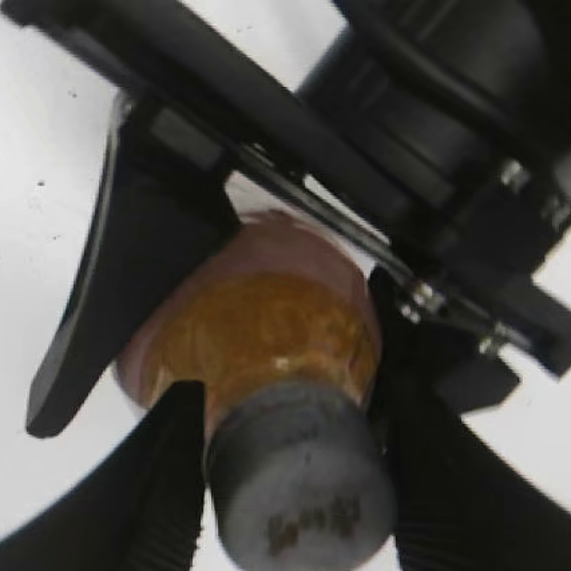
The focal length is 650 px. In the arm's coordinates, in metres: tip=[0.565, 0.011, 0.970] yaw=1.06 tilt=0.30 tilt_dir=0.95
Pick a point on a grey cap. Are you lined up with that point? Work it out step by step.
Grey cap: at (300, 502)
Spot straight below the gripper: (299, 434)
Gap right in the image ~ -0.007 m
Gap up in the image ~ 0.006 m (as if seen from straight overhead; perspective puts the point's pixel below the landing spot)
Image right, in the arm's axes = (cos(yaw), sin(yaw)) = (cos(1.06), sin(1.06)) = (0.489, 0.872)
Image up, in the arm's axes = (-sin(yaw), cos(yaw)) = (-0.872, 0.489)
Move = gap right * image right + gap up * image up = -0.007 * (0.489, 0.872) + 0.006 * (-0.872, 0.489) = (-0.009, -0.003) m
Target = tip + move = (0.565, 0.011) + (-0.009, -0.003) = (0.556, 0.008) m
Distance to move = sqrt((-0.009)**2 + (-0.003)**2) = 0.009 m
Lined up (within 0.02 m)? 0.009 < 0.02, so yes
